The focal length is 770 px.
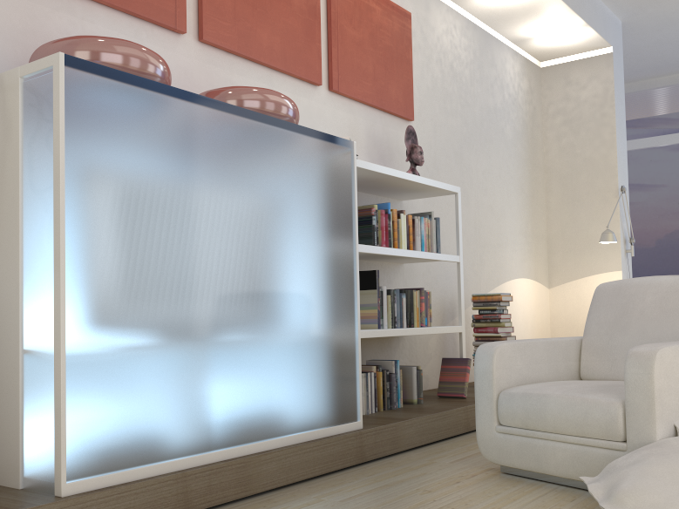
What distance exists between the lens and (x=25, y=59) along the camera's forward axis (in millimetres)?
3116

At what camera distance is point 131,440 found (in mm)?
2569

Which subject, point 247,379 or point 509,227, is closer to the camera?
point 247,379

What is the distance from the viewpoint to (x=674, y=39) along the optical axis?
837 centimetres

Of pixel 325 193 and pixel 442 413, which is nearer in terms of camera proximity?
pixel 325 193

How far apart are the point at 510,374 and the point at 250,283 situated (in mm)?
1252

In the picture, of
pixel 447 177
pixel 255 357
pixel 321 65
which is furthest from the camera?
pixel 447 177

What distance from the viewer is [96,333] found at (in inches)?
98.0

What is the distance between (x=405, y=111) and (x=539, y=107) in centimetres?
276

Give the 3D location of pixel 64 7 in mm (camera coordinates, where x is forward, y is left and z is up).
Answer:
(3290, 1164, 1046)

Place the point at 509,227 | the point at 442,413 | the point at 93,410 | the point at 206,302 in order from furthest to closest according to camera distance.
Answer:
the point at 509,227 > the point at 442,413 > the point at 206,302 > the point at 93,410

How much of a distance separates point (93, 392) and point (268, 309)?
912 millimetres

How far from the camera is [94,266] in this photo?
250 cm

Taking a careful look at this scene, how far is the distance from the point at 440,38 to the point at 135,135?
397cm

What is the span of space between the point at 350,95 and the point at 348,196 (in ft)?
4.74

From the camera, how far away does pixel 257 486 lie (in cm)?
302

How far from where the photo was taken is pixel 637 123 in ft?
48.0

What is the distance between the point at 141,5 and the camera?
3589mm

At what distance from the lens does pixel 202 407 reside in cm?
285

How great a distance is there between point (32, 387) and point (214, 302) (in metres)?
0.74

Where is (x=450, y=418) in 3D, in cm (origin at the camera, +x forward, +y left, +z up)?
(436, -63, -93)

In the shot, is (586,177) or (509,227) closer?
(509,227)

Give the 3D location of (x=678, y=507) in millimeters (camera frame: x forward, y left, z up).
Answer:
(2478, -1089, -813)
